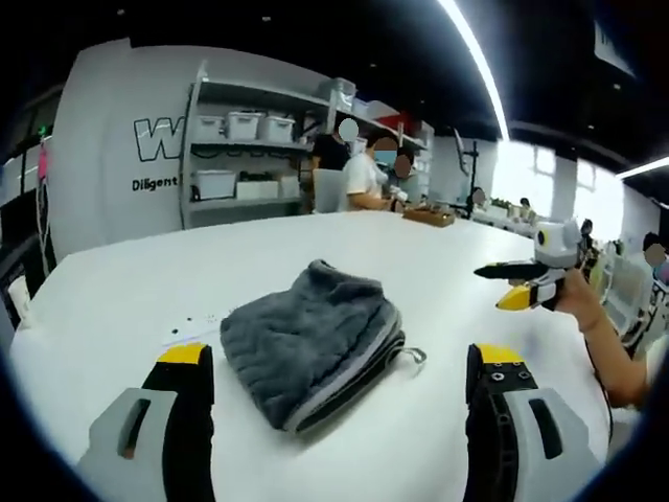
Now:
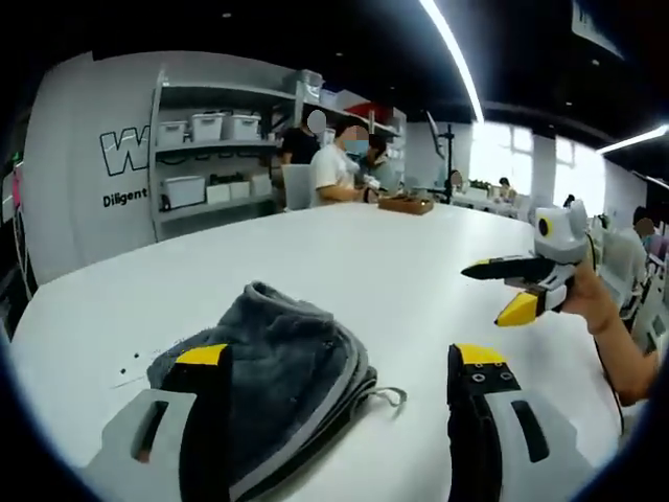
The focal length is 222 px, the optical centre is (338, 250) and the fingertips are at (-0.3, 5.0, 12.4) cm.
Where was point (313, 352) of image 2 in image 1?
[367, 307]
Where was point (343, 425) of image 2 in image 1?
[379, 371]
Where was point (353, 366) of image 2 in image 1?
[393, 322]
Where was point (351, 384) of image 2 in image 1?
[389, 336]
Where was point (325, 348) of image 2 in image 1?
[376, 305]
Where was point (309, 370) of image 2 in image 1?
[365, 319]
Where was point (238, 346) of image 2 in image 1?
[307, 302]
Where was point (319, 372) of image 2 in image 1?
[369, 323]
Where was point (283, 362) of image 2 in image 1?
[343, 314]
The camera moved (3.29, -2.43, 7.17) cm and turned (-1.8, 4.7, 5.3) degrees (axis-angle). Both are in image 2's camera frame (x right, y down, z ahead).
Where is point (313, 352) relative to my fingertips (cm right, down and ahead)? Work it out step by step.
Same point in image 1: (367, 307)
Lens distortion: too large to triangulate
Depth by eye ≈ 14.1 cm
Right of the camera ≈ -1.7 cm
Down from the camera ≈ 7.0 cm
From the fingertips = (right, down, depth) - fingertips = (-1.7, 7.0, 14.1) - (-0.3, 5.0, 12.4) = (-1.4, 2.0, 1.7) cm
Would closing now pinch that exact spot? no
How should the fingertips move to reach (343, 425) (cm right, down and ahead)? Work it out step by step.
Same point in image 1: (379, 371)
Lens distortion: too large to triangulate
Depth by eye ≈ 14.5 cm
Right of the camera ≈ 0.4 cm
Down from the camera ≈ 14.7 cm
From the fingertips = (right, down, depth) - fingertips = (0.4, 14.7, 14.5) - (-0.3, 5.0, 12.4) = (0.7, 9.7, 2.1) cm
Would closing now pinch that exact spot? no
